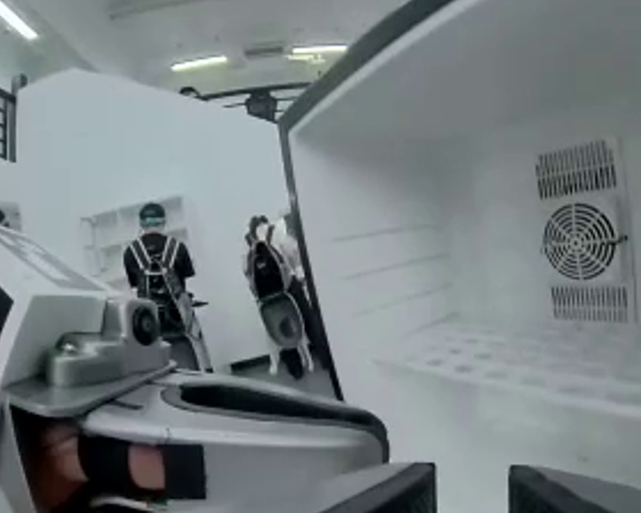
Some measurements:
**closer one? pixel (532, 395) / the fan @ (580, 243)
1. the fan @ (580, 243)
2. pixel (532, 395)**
2

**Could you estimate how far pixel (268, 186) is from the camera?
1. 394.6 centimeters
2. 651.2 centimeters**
1

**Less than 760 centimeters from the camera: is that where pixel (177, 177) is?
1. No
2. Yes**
2

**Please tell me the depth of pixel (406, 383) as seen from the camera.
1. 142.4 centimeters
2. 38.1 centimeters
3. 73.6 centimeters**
2

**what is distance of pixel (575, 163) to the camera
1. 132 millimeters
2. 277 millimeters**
2

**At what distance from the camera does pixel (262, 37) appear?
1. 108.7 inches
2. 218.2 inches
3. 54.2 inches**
2

